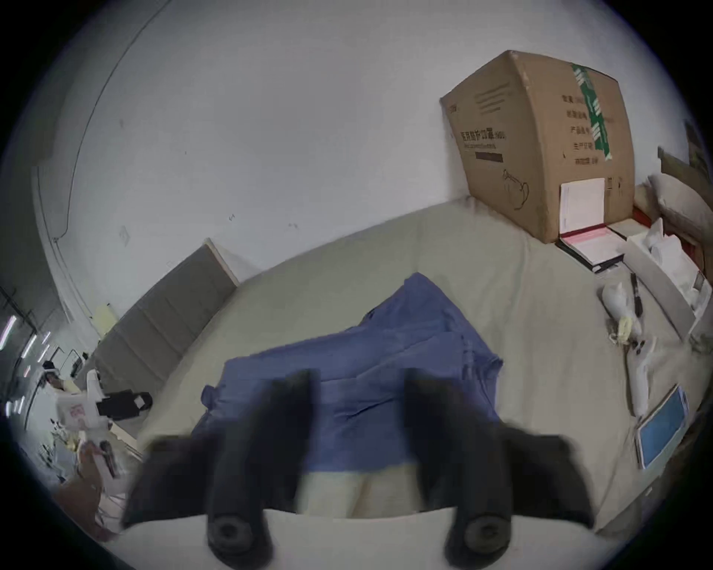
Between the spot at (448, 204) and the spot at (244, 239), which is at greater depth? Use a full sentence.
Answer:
Seen from the camera, of the spot at (448, 204) and the spot at (244, 239) the further one is the spot at (244, 239).
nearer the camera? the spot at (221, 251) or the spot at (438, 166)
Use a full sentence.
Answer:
Out of the spot at (221, 251) and the spot at (438, 166), closest to the camera is the spot at (438, 166).
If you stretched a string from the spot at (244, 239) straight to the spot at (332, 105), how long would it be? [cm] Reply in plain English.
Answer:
Straight-line distance, the spot at (244, 239) to the spot at (332, 105): 89 centimetres.
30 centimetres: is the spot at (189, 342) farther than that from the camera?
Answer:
Yes.
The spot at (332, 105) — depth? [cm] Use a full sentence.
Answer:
Relative to the camera, the spot at (332, 105) sits at a depth of 73 centimetres.
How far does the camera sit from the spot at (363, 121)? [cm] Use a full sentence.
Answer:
The image puts the spot at (363, 121) at a depth of 76 centimetres.
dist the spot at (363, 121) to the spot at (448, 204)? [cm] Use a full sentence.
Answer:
Taking depth into account, the spot at (363, 121) and the spot at (448, 204) are 55 centimetres apart.
